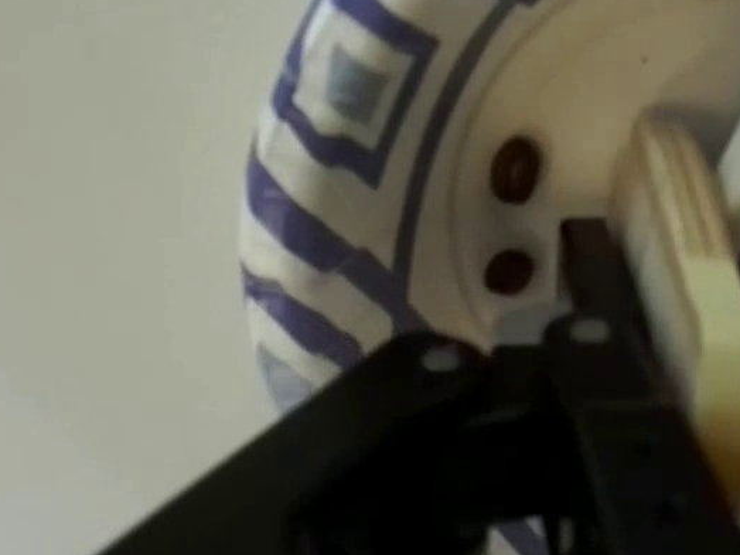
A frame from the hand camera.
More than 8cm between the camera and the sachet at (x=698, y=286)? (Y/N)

Y

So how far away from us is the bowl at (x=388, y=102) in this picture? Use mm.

139mm

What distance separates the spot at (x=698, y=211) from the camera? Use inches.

5.5in

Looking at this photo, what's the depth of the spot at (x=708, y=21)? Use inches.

5.9in

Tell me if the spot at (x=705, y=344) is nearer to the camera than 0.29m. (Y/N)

Y

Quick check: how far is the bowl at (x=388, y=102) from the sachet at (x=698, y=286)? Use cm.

4.7cm

